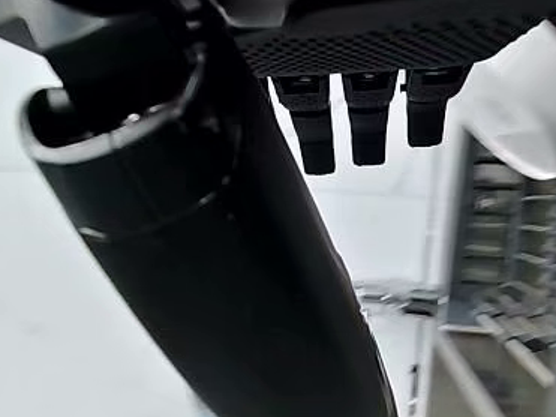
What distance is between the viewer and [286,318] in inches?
2.58

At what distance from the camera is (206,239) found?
2.28 inches

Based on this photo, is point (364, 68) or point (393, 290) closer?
point (364, 68)

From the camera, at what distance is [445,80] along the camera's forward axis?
11.3 cm

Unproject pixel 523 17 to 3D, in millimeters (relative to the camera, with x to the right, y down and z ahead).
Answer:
(34, -26, 60)

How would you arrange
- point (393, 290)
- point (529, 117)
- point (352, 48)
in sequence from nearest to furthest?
point (352, 48)
point (529, 117)
point (393, 290)

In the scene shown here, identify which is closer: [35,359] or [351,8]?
[351,8]

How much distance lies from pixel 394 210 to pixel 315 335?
60.5 centimetres

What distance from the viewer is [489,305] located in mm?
457

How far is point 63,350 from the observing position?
2.464ft

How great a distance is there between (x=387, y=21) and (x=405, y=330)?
637 millimetres

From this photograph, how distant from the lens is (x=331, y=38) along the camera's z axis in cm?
7.0

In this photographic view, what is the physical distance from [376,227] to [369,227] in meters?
0.011

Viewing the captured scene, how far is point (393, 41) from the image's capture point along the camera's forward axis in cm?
7.1

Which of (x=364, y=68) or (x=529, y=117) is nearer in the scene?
(x=364, y=68)

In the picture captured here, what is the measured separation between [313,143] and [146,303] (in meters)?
0.114

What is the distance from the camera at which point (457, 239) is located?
467 millimetres

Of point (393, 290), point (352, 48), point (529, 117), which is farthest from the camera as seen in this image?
point (393, 290)

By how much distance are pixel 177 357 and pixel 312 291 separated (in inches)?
0.92

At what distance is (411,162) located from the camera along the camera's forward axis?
2.118 feet

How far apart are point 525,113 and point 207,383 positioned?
0.833 feet

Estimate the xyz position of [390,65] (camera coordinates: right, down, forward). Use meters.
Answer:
(0.022, -0.028, 0.087)

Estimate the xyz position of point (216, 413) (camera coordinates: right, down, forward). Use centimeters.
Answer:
(-1.0, 3.5, 7.7)
